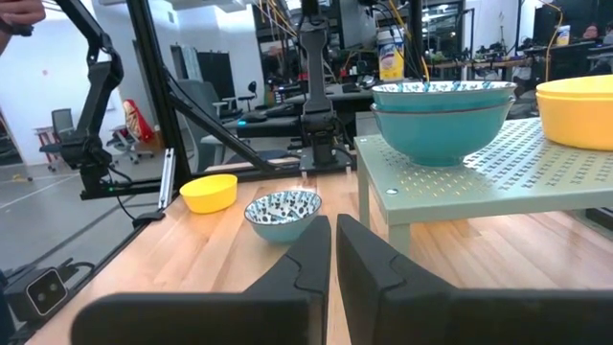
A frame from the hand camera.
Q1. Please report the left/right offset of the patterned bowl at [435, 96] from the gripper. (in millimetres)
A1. Right by 86 millimetres.

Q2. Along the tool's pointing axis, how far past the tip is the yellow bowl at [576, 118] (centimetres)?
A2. 17 centimetres.

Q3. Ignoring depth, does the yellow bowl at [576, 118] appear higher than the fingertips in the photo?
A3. Yes.

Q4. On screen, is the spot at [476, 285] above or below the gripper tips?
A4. Below.

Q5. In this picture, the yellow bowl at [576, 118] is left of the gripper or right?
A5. Right.

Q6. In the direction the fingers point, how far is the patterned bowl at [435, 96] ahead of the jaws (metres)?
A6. 0.14 metres.

